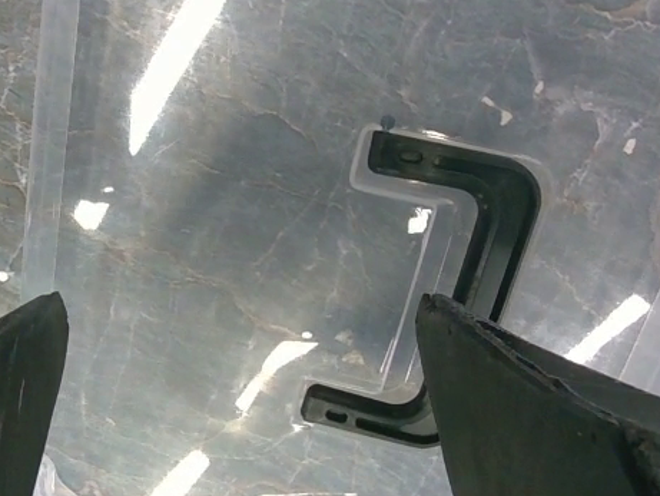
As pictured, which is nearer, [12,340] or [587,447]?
[587,447]

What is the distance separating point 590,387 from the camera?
0.308 feet

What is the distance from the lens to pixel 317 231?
17.4 centimetres

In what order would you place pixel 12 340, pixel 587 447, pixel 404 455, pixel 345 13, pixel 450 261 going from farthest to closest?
pixel 404 455 > pixel 450 261 > pixel 345 13 > pixel 12 340 > pixel 587 447

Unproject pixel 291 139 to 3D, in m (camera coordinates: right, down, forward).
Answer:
(-0.011, -0.029, 0.166)

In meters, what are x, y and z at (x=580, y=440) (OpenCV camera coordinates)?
(0.031, 0.024, 0.082)

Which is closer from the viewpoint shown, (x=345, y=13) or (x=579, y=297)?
(x=345, y=13)

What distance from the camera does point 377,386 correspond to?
0.190 m

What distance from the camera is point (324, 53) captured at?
0.520 feet

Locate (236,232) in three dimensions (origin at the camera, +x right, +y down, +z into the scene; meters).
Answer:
(-0.027, -0.004, 0.175)

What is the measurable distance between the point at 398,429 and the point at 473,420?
0.263ft

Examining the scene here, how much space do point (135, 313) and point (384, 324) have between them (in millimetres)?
75

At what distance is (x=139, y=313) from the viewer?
0.183 meters

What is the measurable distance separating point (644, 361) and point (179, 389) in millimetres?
135

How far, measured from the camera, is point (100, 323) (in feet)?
0.607

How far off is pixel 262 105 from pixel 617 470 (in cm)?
11.9

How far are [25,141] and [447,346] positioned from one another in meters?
0.127

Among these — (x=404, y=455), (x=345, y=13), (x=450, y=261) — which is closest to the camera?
(x=345, y=13)

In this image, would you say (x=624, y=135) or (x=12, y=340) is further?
(x=624, y=135)

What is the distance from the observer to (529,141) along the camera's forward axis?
0.542 feet

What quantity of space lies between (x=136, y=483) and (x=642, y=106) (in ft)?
0.614

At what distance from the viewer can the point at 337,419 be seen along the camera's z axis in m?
0.194

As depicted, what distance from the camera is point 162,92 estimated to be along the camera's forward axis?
162 mm
